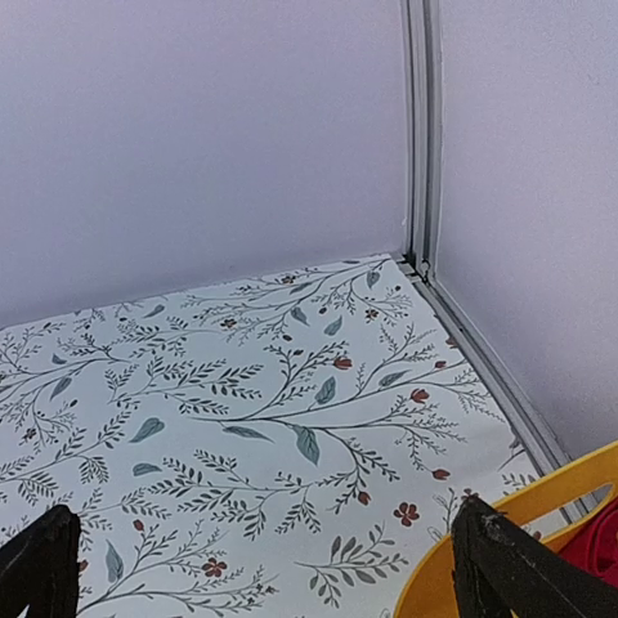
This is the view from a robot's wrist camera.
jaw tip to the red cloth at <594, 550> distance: 18.8 centimetres
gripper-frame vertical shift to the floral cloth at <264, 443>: 14.0 centimetres down
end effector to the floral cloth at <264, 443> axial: 18.1 centimetres
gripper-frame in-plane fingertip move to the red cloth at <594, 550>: 16.5 centimetres right / 8.7 centimetres down
